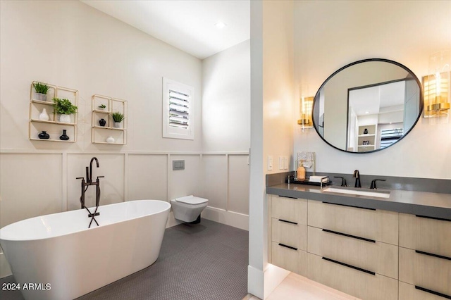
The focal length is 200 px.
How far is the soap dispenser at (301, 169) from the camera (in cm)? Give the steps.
Endpoints: (301, 160), (301, 180)
Actual size ≈ 21.0 cm
Size in pixels = 180 - 160 = 20 px
Distance = focal length · actual size / size in pixels = 200 · 21.0 / 20 = 210.0 cm
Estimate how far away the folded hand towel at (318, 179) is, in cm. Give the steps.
Endpoints: (308, 178), (328, 179)
Actual size ≈ 19.3 cm
Size in pixels = √((328 - 308)² + (179 - 178)²) = 20 px
Distance = focal length · actual size / size in pixels = 200 · 19.3 / 20 = 193.0 cm
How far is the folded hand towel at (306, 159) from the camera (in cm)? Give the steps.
Endpoints: (296, 159), (315, 159)
Actual size ≈ 20.2 cm
Size in pixels = 315 - 296 = 19 px
Distance = focal length · actual size / size in pixels = 200 · 20.2 / 19 = 212.6 cm
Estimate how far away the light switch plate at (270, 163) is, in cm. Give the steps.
Endpoints: (270, 155), (270, 170)
Actual size ≈ 13.9 cm
Size in pixels = 170 - 155 = 15 px
Distance = focal length · actual size / size in pixels = 200 · 13.9 / 15 = 185.3 cm
